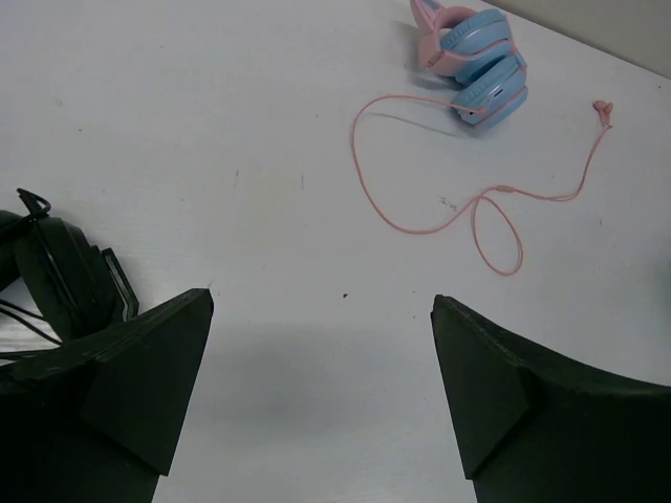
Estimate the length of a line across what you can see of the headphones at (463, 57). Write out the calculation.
Physical size ≈ 10.1 cm
Edge pixels: (433, 71), (512, 36)
Size in the image = √((512 - 433)² + (71 - 36)²) = 86 px
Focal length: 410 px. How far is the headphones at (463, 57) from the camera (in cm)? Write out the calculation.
Depth = focal length × physical size / size in the image = 410 × 10.1 / 86 = 48.2 cm
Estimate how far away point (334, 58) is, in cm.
45.2
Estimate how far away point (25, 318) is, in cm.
29.8
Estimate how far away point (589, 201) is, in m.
0.571
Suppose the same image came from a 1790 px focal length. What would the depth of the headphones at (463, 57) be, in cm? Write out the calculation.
Depth = focal length × physical size / size in the image = 1790 × 10.1 / 86 = 210.2 cm
